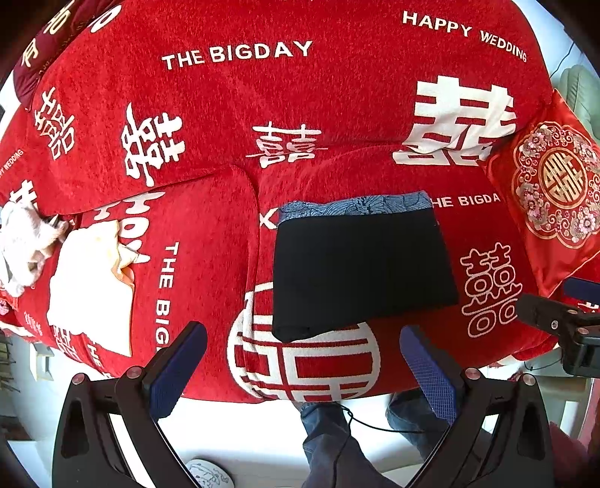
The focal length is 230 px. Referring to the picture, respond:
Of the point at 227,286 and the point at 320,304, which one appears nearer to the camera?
the point at 320,304

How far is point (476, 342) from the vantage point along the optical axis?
327 mm

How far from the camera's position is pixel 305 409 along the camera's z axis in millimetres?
637

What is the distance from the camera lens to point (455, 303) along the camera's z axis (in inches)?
11.08

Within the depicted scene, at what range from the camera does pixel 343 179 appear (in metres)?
0.48

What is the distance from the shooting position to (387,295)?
0.986 ft

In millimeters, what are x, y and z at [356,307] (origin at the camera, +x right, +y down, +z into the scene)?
(76, 70, 304)

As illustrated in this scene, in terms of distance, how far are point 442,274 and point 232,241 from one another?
15.48 inches

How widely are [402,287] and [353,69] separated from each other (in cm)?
42.0

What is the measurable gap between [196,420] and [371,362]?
2.978 feet

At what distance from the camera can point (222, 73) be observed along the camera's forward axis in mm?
343

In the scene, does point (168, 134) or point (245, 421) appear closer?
point (168, 134)

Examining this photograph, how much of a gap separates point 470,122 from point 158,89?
0.74 m

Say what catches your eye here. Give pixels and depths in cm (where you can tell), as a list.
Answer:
- crumpled white cloth (19, 248)
- black pants (360, 267): 32.2 cm
- white folded garment (90, 285)
- red sofa seat (210, 240): 45.8 cm

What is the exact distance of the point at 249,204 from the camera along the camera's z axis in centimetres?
50.9

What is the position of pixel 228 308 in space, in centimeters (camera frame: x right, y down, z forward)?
(-13.4, 9.8, 40.7)

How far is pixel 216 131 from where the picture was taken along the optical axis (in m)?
0.45

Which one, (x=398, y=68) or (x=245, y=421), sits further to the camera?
(x=245, y=421)
